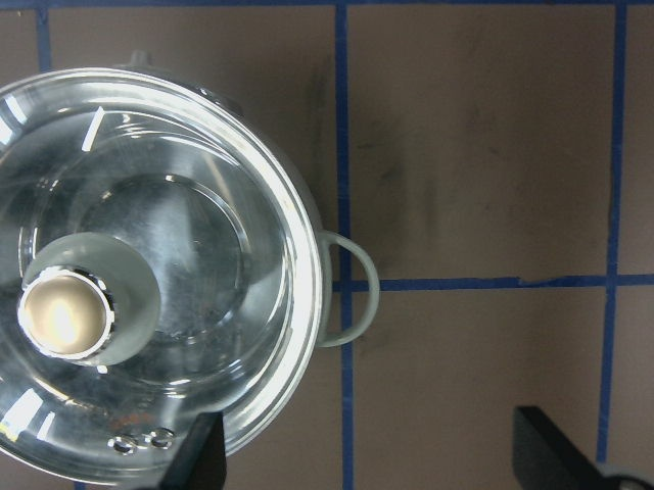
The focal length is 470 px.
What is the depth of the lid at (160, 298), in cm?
27.5
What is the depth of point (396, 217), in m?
0.407
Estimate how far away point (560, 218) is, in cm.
41.3
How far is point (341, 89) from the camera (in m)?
0.391
